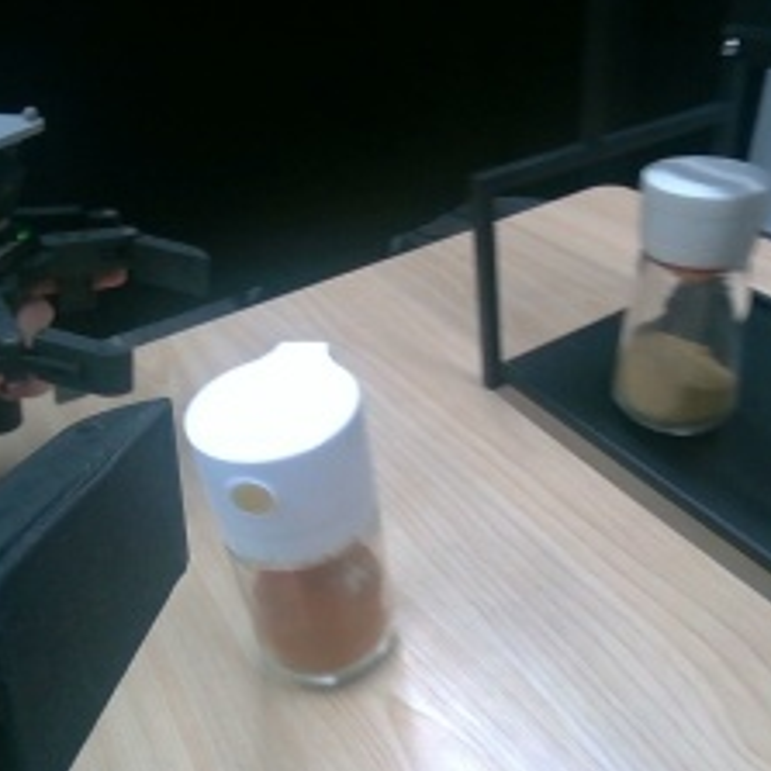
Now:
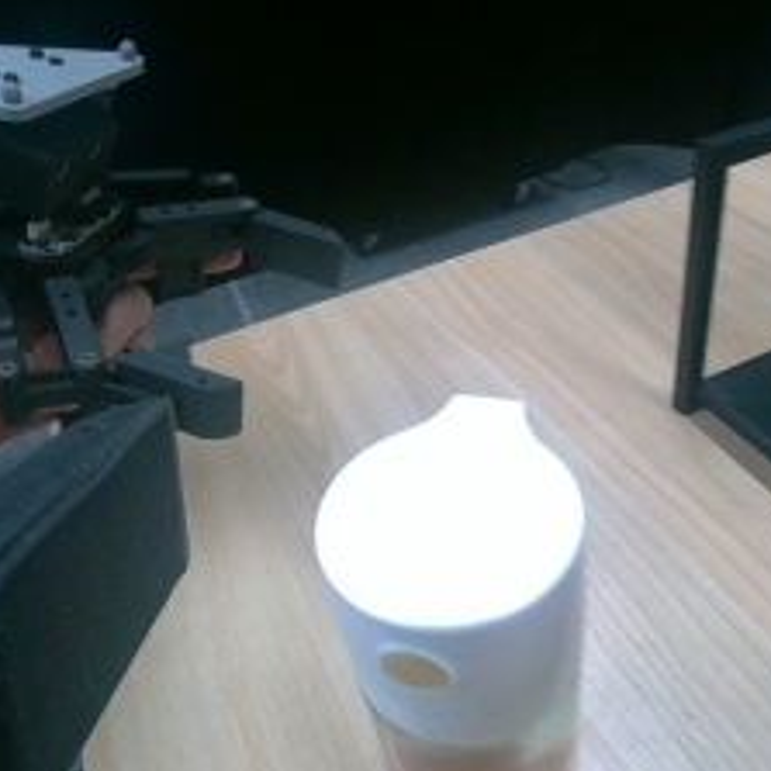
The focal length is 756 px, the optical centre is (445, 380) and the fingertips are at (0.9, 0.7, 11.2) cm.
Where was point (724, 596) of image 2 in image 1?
[512, 508]
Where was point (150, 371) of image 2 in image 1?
[59, 344]
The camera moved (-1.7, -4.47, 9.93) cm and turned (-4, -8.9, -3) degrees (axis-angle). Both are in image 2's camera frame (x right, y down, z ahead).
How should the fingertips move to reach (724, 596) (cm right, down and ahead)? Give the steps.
Same point in image 1: (512, 508)
Lens distortion: small
Without the rotation = (512, 508) rotated by (4, 8.9, 3) degrees = (626, 463)
Shift in y = 463 - 596 = -133 px
Pixels from centre = 463 - 380 = 83 px
Depth = (focal length · move down - pixels from centre · move ahead) / shift = (756 · (-4.47) - 83 · 9.93) / (-133) = (-3379.32 - 824.19) / (-133) = -4203.51 / (-133) = 31.6 cm
Right of the camera = (x - centre x) · depth / focal length = (724 - 445) · 31.6 / 756 = 11.7 cm
Down from the camera = (y - centre y) · depth / focal length = (596 - 380) · 31.6 / 756 = 9.0 cm
Offset = (right, down, depth) - fingertips = (11.7, 9.0, 31.6) - (0.9, 0.7, 11.2) = (10.8, 8.3, 20.4) cm
Would the fingertips close on that exact spot? no
